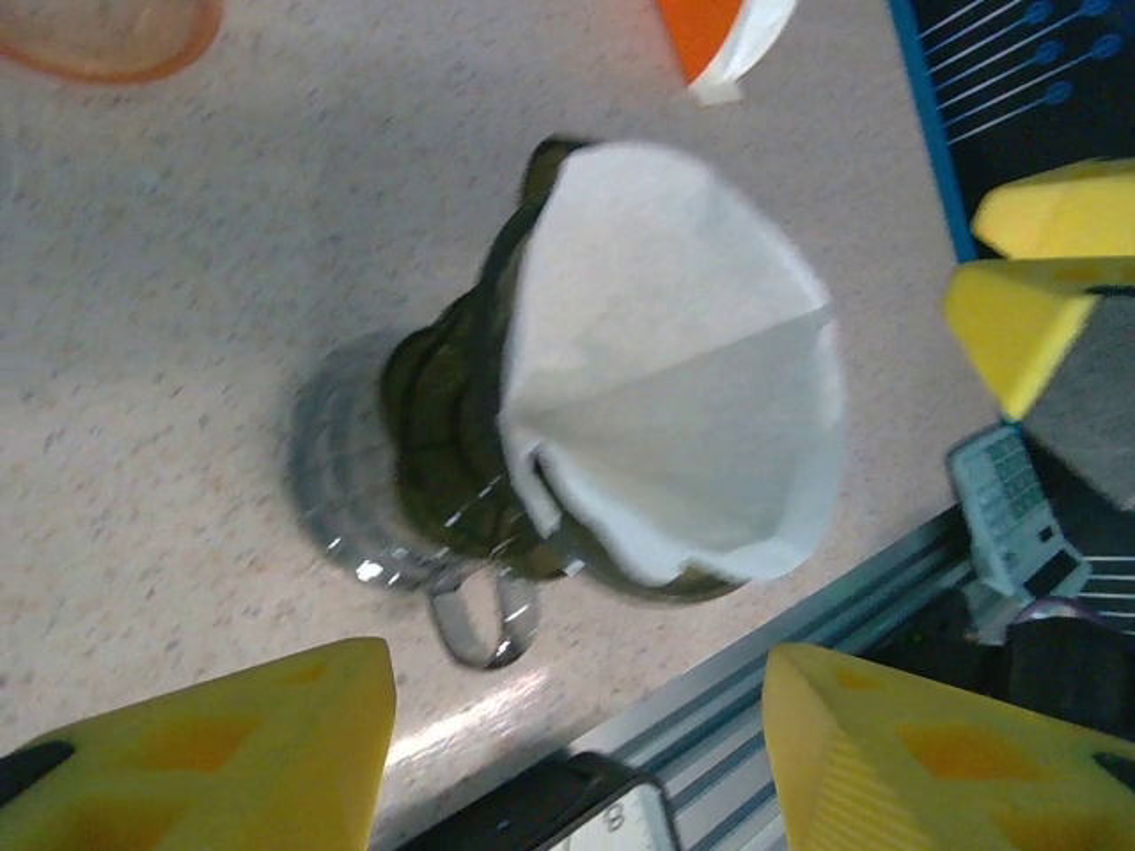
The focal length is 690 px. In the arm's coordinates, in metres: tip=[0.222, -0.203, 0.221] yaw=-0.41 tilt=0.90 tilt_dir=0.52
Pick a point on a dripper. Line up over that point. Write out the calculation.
Dripper: pixel (453, 452)
Spot straight below the gripper: (247, 605)
Gap right in the picture ≈ 0.034 m
Gap up in the picture ≈ 0.049 m
Picture right, in the arm's axes = (cos(yaw), sin(yaw)) = (cos(-0.41), sin(-0.41)) = (0.917, -0.399)
Picture up, in the arm's axes = (-sin(yaw), cos(yaw)) = (0.399, 0.917)
Move = gap right × picture right + gap up × picture up = 0.034 × (0.917, -0.399) + 0.049 × (0.399, 0.917) = (0.051, 0.031) m
Goal = tip + move = (0.222, -0.203) + (0.051, 0.031) = (0.273, -0.172) m
Length of the move = √(0.051² + 0.031²) = 0.060 m
Lined up already (within 0.02 m)? 0.060 ≥ 0.02, so no
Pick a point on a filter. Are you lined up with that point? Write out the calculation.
Filter: pixel (665, 408)
Spot straight below the gripper: (247, 605)
Gap right in the picture ≈ 0.069 m
Gap up in the picture ≈ 0.056 m
Picture right, in the arm's axes = (cos(yaw), sin(yaw)) = (cos(-0.41), sin(-0.41)) = (0.917, -0.399)
Picture up, in the arm's axes = (-sin(yaw), cos(yaw)) = (0.399, 0.917)
Move = gap right × picture right + gap up × picture up = 0.069 × (0.917, -0.399) + 0.056 × (0.399, 0.917) = (0.086, 0.024) m
Goal = tip + move = (0.222, -0.203) + (0.086, 0.024) = (0.308, -0.179) m
Length of the move = √(0.086² + 0.024²) = 0.089 m
Lined up (within 0.02 m)? 0.089 ≥ 0.02, so no
